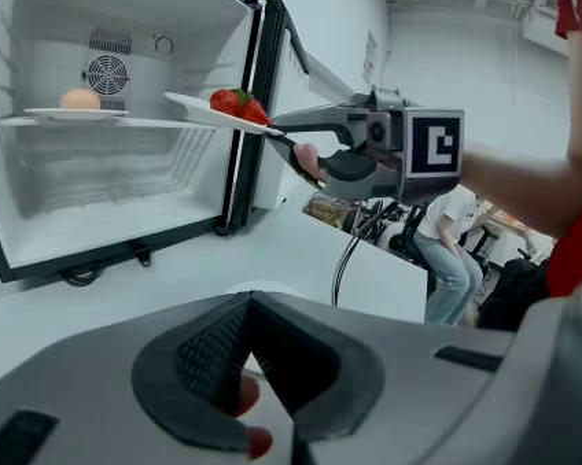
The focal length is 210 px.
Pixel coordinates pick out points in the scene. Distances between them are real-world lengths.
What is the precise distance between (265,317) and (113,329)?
0.066 metres

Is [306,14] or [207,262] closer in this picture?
[207,262]

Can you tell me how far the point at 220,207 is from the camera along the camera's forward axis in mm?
423

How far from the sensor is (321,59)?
115.1 centimetres

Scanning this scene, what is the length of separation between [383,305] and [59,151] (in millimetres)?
699

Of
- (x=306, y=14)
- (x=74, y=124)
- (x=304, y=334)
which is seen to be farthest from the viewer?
(x=306, y=14)

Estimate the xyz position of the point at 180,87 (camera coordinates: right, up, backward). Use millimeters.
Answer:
(-250, 339, -361)

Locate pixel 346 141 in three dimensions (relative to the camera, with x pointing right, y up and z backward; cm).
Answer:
(6.4, 9.7, -21.5)

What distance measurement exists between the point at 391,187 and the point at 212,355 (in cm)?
17.3

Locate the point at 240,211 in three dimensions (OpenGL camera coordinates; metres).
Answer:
(-0.105, 0.042, -0.429)

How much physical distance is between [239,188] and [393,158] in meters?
0.310

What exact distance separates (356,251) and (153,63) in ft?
2.189

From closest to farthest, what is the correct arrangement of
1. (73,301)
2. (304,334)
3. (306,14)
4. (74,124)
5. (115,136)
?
1. (304,334)
2. (73,301)
3. (74,124)
4. (115,136)
5. (306,14)

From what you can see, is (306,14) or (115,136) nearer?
(115,136)

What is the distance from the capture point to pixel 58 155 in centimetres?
22.7

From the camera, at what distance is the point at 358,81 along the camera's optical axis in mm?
1818

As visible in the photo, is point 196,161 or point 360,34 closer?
point 196,161

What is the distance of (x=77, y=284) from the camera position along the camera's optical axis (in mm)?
213

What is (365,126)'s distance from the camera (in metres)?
0.199

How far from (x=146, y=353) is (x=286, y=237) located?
0.461 m

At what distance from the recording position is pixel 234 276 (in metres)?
0.359

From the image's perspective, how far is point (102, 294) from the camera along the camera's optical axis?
0.228 meters

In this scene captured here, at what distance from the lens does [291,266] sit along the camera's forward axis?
42.6 cm
